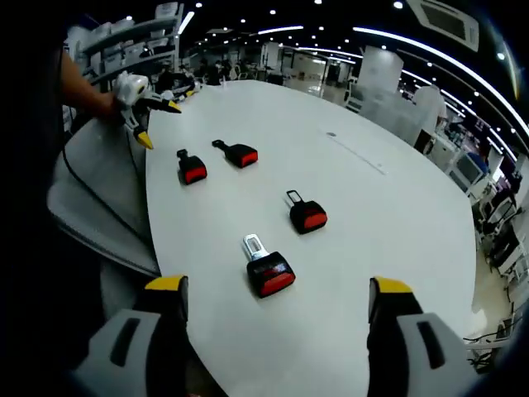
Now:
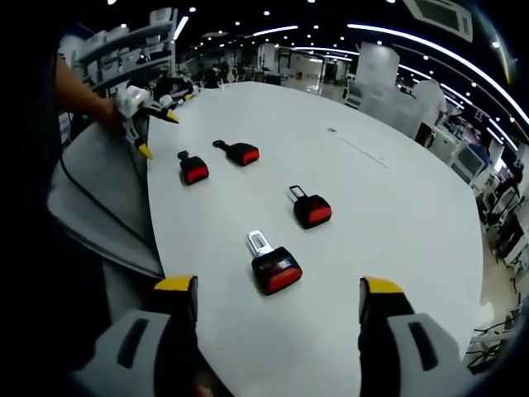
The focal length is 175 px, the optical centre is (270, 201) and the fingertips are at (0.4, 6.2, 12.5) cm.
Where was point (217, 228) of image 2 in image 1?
[214, 233]
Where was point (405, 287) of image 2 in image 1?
[412, 287]
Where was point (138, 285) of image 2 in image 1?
[134, 285]
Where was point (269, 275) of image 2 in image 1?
[263, 279]
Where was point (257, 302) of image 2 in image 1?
[251, 304]
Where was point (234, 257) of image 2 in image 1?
[229, 260]
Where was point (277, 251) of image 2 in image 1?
[272, 256]
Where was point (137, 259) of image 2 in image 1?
[135, 257]
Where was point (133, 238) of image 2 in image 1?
[131, 235]
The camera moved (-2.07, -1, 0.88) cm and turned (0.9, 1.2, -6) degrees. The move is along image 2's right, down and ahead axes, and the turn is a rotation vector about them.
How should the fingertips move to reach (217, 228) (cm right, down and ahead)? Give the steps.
In image 1: (214, 233)
Lens distortion: too large to triangulate
Depth ≈ 25.7 cm
Right of the camera ≈ -8.0 cm
Down from the camera ≈ 4.1 cm
Offset = (right, down, depth) - fingertips = (-8.0, 4.1, 25.7) - (0.4, 6.2, 12.5) = (-8.4, -2.1, 13.2) cm
Would the fingertips close on that exact spot? no
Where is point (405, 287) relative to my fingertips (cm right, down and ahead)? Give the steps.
In image 1: (412, 287)
Lens distortion: too large to triangulate
Depth ≈ 18.9 cm
Right of the camera ≈ 21.3 cm
Down from the camera ≈ 13.5 cm
Offset = (right, down, depth) - fingertips = (21.3, 13.5, 18.9) - (0.4, 6.2, 12.5) = (20.9, 7.3, 6.4) cm
Would the fingertips close on that exact spot? no
